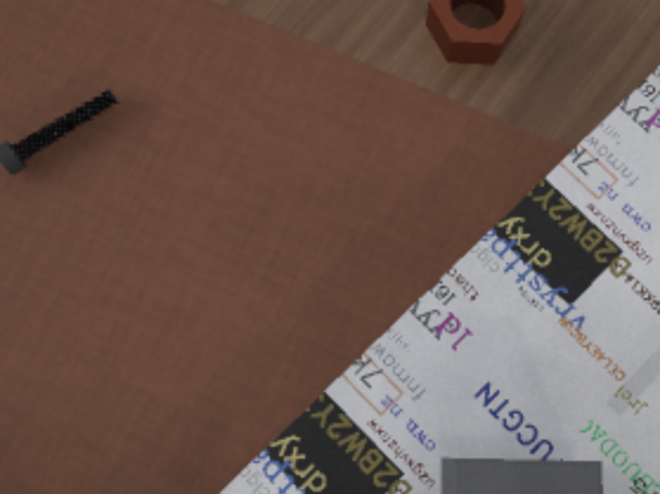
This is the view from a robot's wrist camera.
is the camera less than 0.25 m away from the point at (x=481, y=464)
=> yes
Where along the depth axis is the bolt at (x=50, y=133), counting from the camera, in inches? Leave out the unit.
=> 9.5
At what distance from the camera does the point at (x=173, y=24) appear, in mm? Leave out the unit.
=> 258
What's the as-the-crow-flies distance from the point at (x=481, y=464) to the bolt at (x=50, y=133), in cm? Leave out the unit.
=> 15.7
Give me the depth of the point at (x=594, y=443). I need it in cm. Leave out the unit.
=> 20.4
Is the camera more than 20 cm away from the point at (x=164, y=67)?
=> yes
